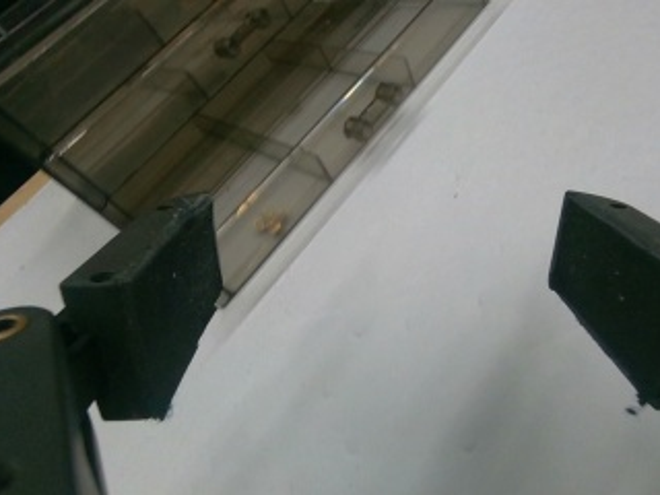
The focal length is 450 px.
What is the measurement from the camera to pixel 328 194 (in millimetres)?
216

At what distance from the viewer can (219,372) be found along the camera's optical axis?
181mm

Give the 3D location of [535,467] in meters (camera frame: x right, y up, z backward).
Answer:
(0.055, -0.059, -0.115)

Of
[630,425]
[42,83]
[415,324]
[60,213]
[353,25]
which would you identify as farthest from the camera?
[60,213]

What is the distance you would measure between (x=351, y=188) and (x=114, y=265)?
147mm

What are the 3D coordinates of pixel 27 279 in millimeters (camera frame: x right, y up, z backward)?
(-190, -20, -295)

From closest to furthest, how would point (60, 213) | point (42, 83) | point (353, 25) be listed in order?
1. point (42, 83)
2. point (353, 25)
3. point (60, 213)

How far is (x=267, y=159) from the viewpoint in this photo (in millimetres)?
255

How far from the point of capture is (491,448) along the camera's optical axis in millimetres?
122

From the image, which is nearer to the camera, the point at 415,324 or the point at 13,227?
the point at 415,324

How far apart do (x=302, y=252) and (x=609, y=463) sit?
0.14 meters

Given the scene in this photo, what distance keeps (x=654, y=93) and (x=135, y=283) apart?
0.649 feet

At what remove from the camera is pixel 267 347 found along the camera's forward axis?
178mm

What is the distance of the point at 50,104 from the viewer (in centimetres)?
20.1

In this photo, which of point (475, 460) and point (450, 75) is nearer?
point (475, 460)

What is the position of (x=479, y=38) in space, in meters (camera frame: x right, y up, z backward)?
(0.082, 0.115, -0.239)

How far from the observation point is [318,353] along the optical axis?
0.546ft

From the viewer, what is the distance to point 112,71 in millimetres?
213

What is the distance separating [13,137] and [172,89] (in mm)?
72

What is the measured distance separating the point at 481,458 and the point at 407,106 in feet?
0.57

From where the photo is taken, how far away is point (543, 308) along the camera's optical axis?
0.454 ft

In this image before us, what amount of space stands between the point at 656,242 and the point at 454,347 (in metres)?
0.08

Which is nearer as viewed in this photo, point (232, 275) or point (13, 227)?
point (232, 275)
